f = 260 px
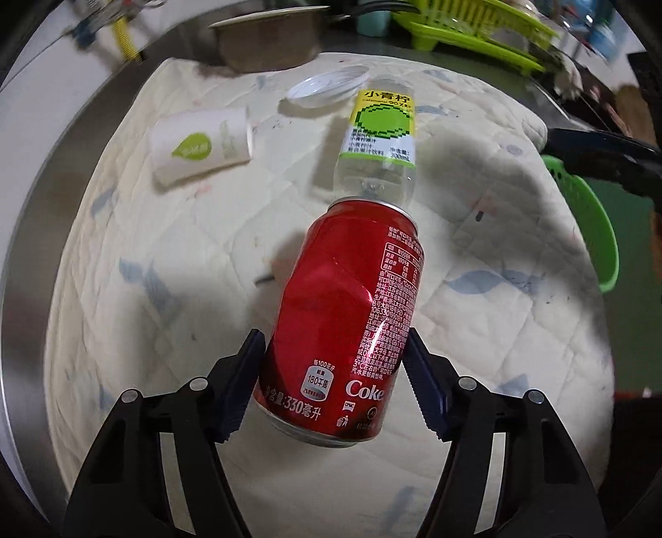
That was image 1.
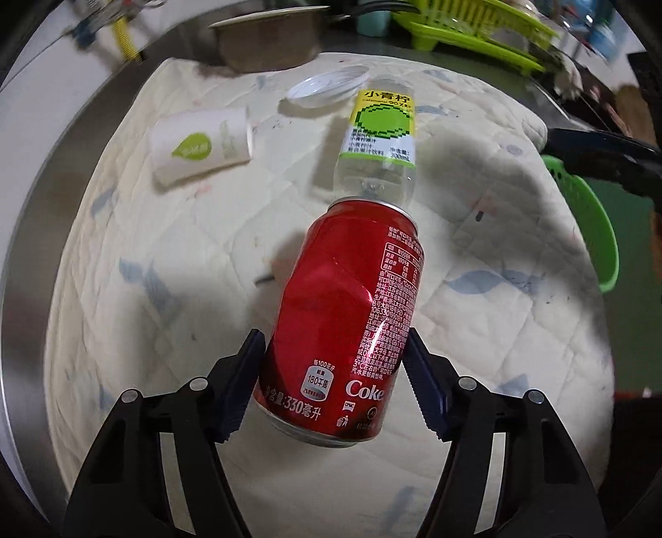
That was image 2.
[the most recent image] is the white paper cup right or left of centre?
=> Left.
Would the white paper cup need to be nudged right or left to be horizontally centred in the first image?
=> Right.
